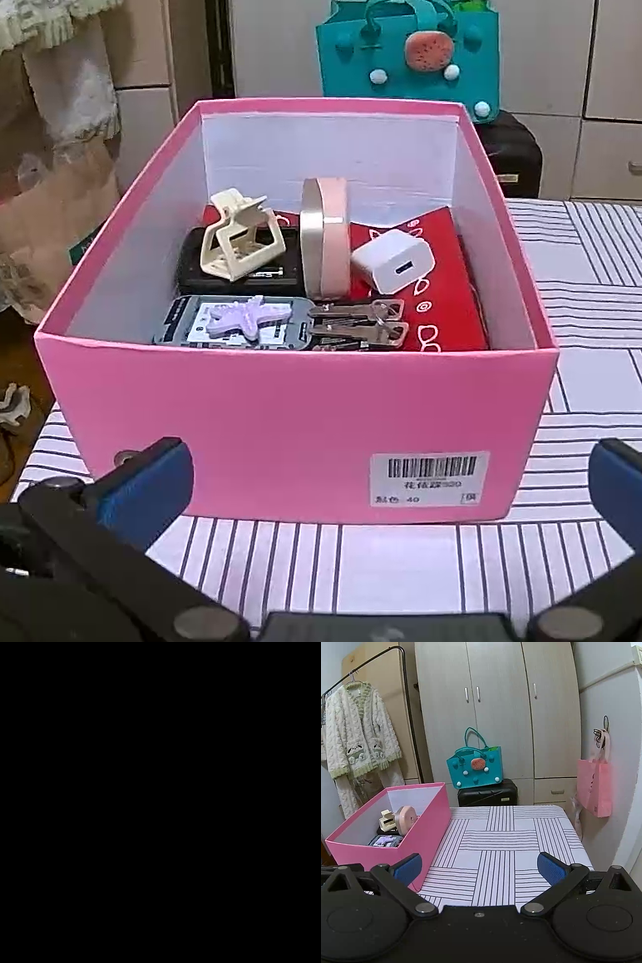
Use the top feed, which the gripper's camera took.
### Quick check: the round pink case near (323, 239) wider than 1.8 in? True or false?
false

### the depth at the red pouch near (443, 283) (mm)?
about 400 mm

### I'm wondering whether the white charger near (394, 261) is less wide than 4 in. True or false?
true

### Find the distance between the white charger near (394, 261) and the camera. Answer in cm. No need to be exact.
about 40 cm

